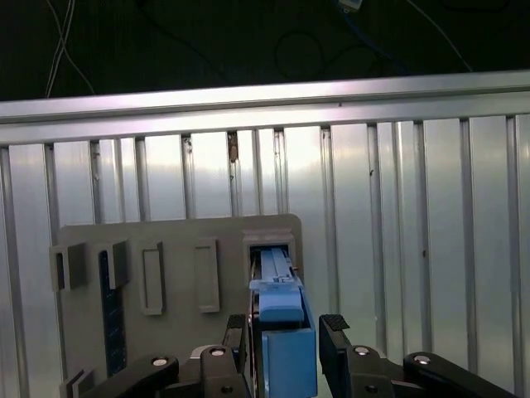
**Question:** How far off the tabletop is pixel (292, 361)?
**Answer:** It's 16.0 cm up.

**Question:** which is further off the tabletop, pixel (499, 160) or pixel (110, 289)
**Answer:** It's pixel (110, 289).

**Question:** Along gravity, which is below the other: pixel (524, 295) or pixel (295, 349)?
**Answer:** It's pixel (524, 295).

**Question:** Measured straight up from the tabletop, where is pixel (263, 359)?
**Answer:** Its height is 16.0 cm.

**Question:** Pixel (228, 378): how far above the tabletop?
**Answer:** It's 19.1 cm up.

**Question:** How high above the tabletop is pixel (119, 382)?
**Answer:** It's 19.0 cm up.

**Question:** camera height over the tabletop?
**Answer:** The camera is at 28.2 cm.

